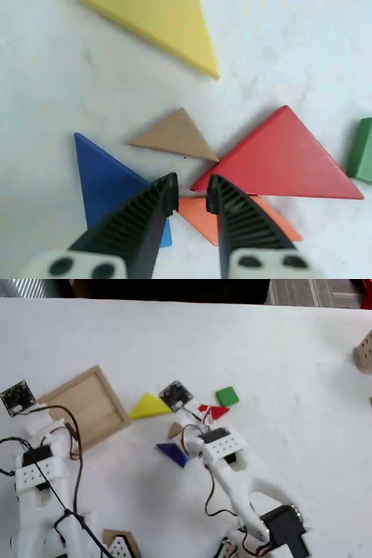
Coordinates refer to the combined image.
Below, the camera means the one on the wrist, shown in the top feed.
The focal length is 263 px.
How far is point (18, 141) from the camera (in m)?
0.141
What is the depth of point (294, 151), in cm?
15.1
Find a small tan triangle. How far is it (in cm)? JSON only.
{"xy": [174, 137], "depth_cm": 14.6}
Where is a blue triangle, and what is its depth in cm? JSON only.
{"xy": [104, 180], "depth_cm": 14.3}
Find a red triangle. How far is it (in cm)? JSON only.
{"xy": [279, 157], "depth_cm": 15.1}
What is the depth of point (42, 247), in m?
0.141
